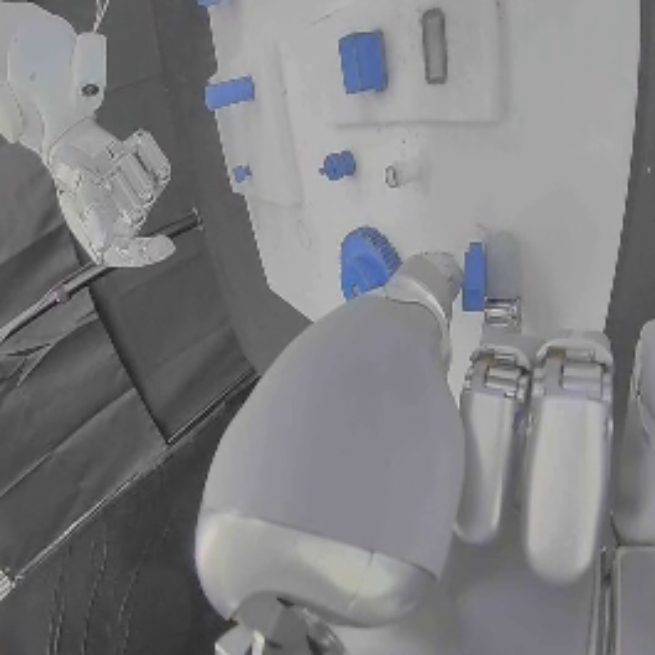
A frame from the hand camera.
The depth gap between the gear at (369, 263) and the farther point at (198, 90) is 23.7 centimetres.
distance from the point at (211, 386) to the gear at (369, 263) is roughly 125.7 centimetres
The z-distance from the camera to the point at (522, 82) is 9.2 centimetres.
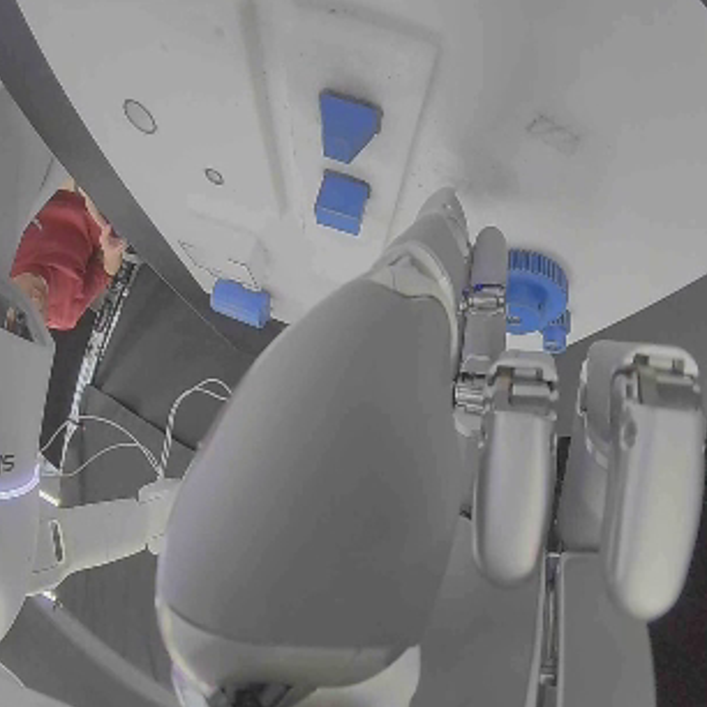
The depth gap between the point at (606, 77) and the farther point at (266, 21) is 2.2 centimetres.
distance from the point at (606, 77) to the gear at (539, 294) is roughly 10.2 centimetres
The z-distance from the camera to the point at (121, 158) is 17.8 centimetres.
